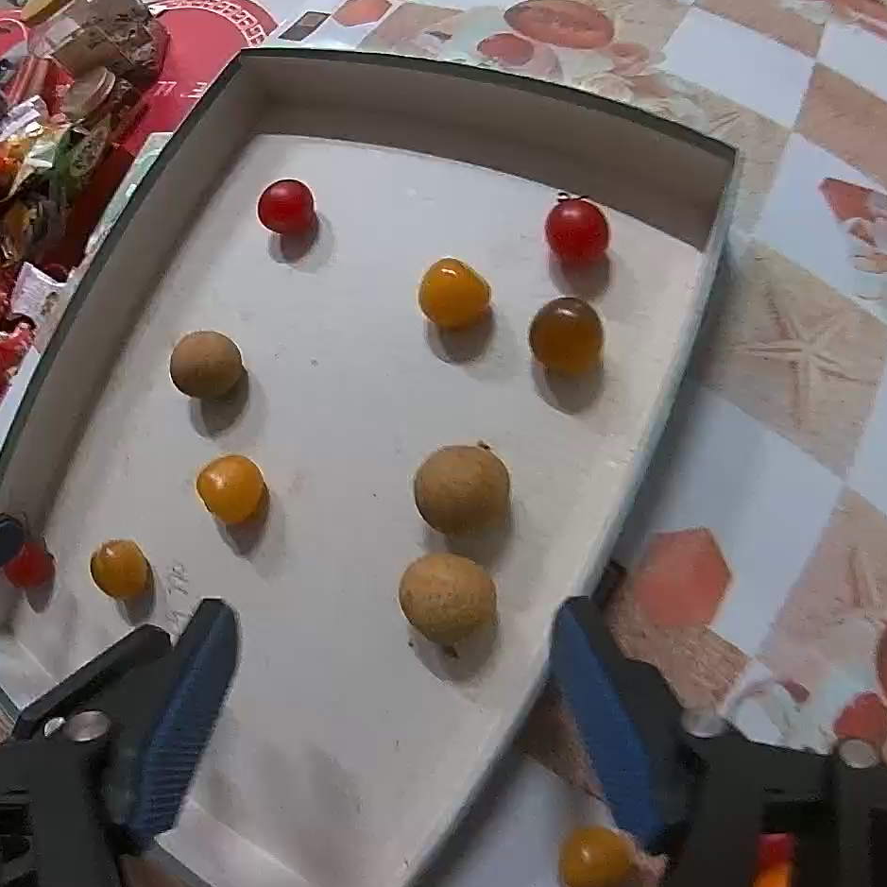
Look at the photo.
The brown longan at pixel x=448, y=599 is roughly 2.7 cm across.
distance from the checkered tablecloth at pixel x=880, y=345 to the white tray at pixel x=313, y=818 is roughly 25.6 cm
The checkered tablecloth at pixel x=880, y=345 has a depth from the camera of 14.7 cm.
